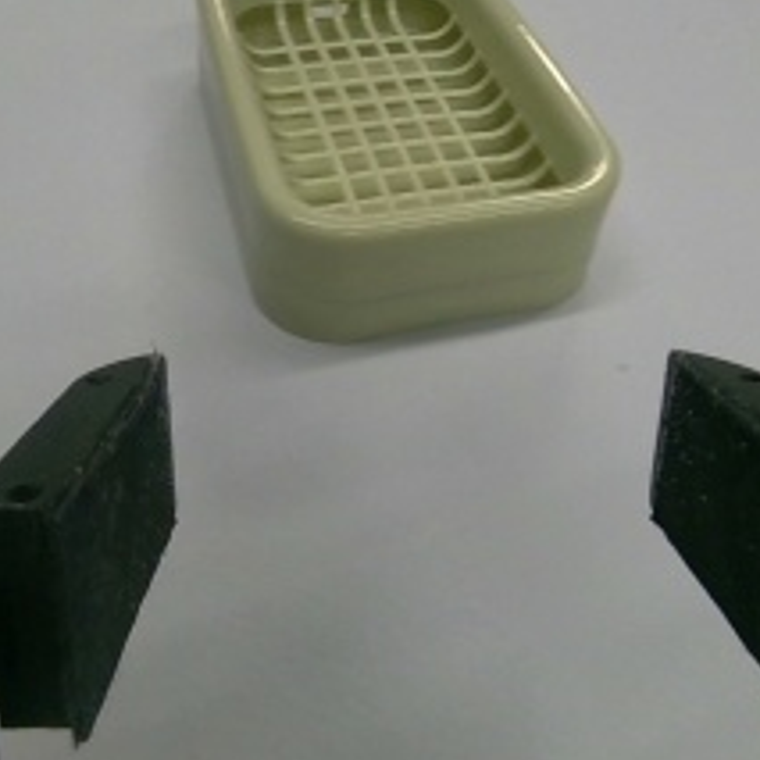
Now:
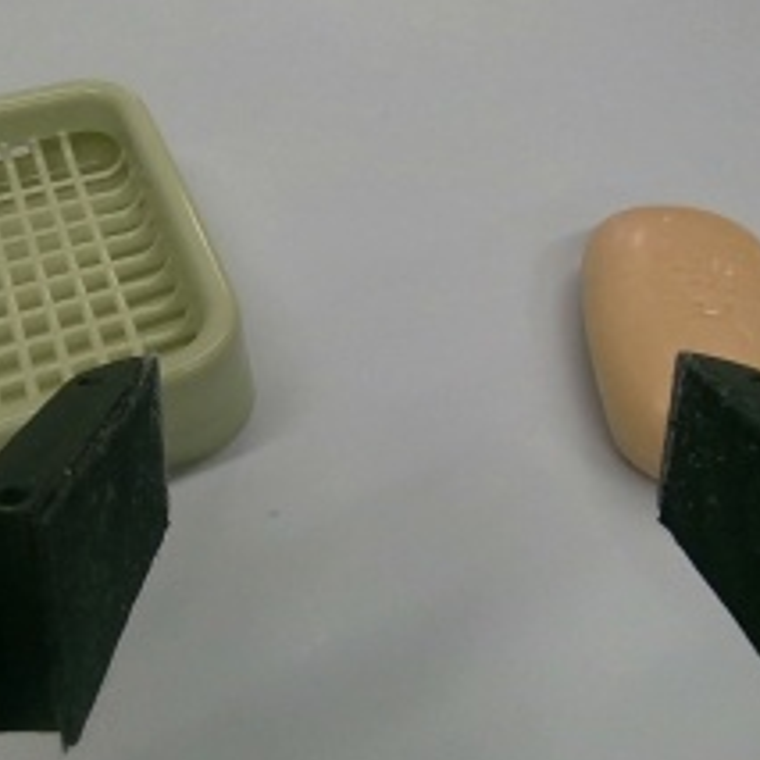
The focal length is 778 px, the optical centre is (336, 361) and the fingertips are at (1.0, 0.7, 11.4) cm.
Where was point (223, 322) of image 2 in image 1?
[596, 166]
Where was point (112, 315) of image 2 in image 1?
[461, 159]
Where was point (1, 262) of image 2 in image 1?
[344, 100]
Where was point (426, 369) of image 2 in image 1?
[759, 259]
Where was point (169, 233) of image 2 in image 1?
[520, 89]
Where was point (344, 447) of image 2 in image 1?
[684, 319]
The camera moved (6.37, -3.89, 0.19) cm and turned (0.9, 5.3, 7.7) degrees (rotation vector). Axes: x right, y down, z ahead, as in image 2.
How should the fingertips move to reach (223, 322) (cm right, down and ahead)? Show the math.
In image 1: (596, 166)
Lens distortion: small
With the camera's turn undone = (596, 166) rotated by (-0.9, -5.3, -7.7) degrees = (491, 156)
Parallax in x = 491 − 223 = 268 px
Pixels from centre = 491 − 336 = 155 px
Depth = (focal length × move right − pixels from centre × move ahead) ÷ parallax = (778 × 6.37 − 155 × 0.19) ÷ 268 = (4955.86 − 29.45) ÷ 268 = 4926.41 ÷ 268 = 18.4 cm
Right of the camera = (x − centre x) × depth ÷ focal length = (223 − 336) × 18.4 ÷ 778 = -2.7 cm
Down from the camera = (y − centre y) × depth ÷ focal length = (322 − 361) × 18.4 ÷ 778 = -0.9 cm
Offset = (right, down, depth) − fingertips = (-2.7, -0.9, 18.4) − (1.0, 0.7, 11.4) = (-3.7, -1.6, 7.0) cm
Between the fingers? no
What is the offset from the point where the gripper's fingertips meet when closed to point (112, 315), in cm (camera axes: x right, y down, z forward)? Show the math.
In image 1: (461, 159)
Lens distortion: small
With the camera's turn undone = (461, 159) rotated by (-0.9, -5.3, -7.7) degrees = (361, 164)
Parallax in x = 361 − 112 = 249 px
Pixels from centre = 361 − 336 = 25 px
Depth = (focal length × move right − pixels from centre × move ahead) ÷ parallax = (778 × 6.37 − 25 × 0.19) ÷ 249 = (4955.86 − 4.75) ÷ 249 = 4951.11 ÷ 249 = 19.9 cm
Right of the camera = (x − centre x) × depth ÷ focal length = (112 − 336) × 19.9 ÷ 778 = -5.7 cm
Down from the camera = (y − centre y) × depth ÷ focal length = (315 − 361) × 19.9 ÷ 778 = -1.2 cm
Offset = (right, down, depth) − fingertips = (-5.7, -1.2, 19.9) − (1.0, 0.7, 11.4) = (-6.7, -1.9, 8.5) cm
Between the fingers? no
